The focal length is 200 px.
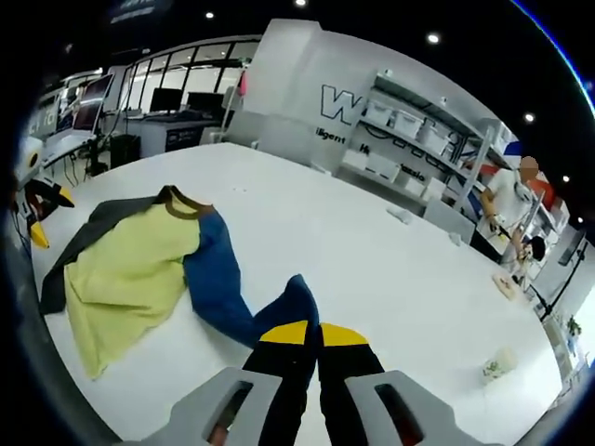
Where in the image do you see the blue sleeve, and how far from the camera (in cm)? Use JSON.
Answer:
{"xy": [223, 288], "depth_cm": 24.8}

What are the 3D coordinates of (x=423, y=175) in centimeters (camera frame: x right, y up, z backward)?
(161.5, 80.4, -233.6)

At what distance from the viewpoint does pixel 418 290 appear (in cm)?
41.0

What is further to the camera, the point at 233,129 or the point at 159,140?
the point at 233,129

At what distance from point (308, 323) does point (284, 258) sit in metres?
0.265

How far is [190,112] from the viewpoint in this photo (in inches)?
72.38

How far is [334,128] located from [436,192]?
1.542 metres

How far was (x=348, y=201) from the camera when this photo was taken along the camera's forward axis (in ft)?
2.537

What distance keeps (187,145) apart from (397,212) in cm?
236.8

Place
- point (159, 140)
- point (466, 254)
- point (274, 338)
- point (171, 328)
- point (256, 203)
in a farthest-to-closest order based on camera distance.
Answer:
point (159, 140) > point (466, 254) > point (256, 203) > point (171, 328) > point (274, 338)

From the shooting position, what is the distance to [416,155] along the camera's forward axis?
225.0cm

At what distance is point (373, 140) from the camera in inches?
91.01

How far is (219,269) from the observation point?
0.895ft

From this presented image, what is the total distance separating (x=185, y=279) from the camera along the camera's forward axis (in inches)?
9.28

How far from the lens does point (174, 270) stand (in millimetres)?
232

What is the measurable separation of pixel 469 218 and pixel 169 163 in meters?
3.505

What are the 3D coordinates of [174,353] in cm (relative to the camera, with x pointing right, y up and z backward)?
(-15.4, -13.9, -15.4)

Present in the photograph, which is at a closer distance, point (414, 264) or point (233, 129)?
point (414, 264)
